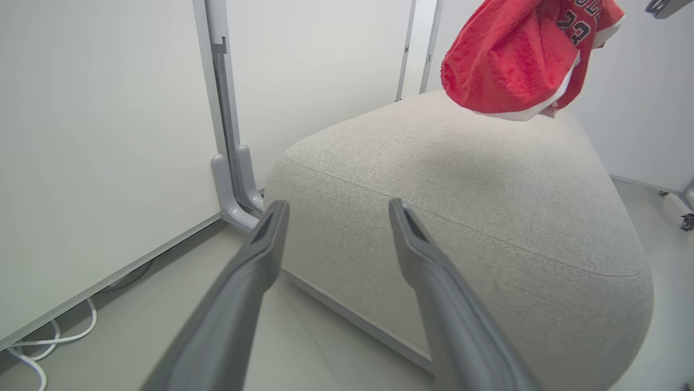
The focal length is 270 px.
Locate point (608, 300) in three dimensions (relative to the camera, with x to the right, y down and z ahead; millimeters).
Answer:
(260, 112, 250)

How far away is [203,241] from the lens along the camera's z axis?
0.732m

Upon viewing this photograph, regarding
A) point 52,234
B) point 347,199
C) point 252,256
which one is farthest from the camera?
point 52,234

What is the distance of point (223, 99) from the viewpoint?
628 mm

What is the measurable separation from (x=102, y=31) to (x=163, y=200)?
0.329 metres

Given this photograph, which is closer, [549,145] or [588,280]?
[588,280]

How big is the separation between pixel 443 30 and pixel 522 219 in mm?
1257

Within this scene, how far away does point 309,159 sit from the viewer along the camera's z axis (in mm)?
438

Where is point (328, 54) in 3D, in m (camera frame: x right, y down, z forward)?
(-0.062, -0.446, 0.881)

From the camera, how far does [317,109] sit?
3.087 ft

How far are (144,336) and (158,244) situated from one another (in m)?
0.192

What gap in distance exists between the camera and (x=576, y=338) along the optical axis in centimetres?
26.0

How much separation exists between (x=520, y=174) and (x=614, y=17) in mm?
199

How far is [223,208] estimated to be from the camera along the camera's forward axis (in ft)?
2.364

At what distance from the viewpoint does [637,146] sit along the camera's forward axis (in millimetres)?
1052

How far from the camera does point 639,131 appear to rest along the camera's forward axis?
3.353ft

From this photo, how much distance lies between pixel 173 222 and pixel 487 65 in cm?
67.9

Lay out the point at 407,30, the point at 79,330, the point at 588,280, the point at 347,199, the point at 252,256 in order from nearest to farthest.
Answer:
1. the point at 252,256
2. the point at 588,280
3. the point at 347,199
4. the point at 79,330
5. the point at 407,30

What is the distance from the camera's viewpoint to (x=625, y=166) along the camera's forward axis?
1.111 m

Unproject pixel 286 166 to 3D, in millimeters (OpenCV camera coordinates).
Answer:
(-105, -36, 456)

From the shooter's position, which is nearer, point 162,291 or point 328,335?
point 328,335

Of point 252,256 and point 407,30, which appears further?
point 407,30

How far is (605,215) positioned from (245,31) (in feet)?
2.468
